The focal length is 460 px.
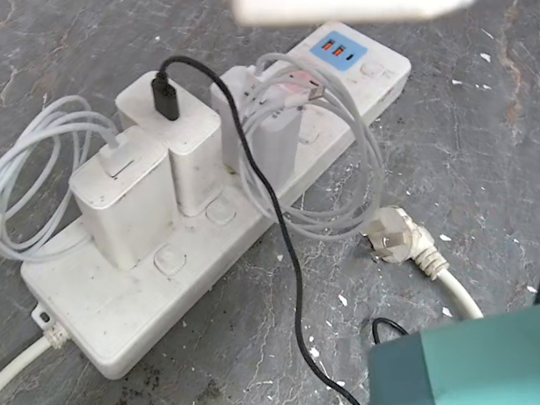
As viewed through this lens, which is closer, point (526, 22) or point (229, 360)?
point (229, 360)

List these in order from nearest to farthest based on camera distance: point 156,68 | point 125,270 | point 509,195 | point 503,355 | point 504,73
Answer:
point 503,355 < point 125,270 < point 509,195 < point 156,68 < point 504,73

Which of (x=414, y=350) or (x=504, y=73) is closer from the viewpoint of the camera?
(x=414, y=350)

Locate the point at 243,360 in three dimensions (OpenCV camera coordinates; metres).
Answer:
(-0.016, 0.084, 0.258)

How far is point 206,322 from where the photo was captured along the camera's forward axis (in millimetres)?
268

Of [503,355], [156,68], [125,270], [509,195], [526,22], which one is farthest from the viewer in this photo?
[526,22]

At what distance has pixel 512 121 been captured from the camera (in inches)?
15.62

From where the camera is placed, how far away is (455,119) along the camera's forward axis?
0.392 m

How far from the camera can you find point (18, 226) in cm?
28.8

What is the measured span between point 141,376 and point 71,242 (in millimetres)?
81

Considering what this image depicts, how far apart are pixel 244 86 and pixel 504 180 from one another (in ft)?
0.695

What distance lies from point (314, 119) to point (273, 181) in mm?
68

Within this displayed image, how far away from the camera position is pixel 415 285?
0.299 meters

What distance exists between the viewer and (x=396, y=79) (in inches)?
14.40

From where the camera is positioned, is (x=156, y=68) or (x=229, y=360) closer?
(x=229, y=360)

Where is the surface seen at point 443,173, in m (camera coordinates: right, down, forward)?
(0.125, -0.019, 0.356)

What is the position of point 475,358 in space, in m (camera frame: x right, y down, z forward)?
(0.042, 0.031, 0.100)

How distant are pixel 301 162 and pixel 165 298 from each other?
4.99 inches

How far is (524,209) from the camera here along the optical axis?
1.132 feet

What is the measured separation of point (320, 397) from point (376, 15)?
0.749 ft

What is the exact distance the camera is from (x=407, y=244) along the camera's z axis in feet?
0.959

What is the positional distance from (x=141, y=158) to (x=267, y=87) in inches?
3.37

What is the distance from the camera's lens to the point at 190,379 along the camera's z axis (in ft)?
0.814
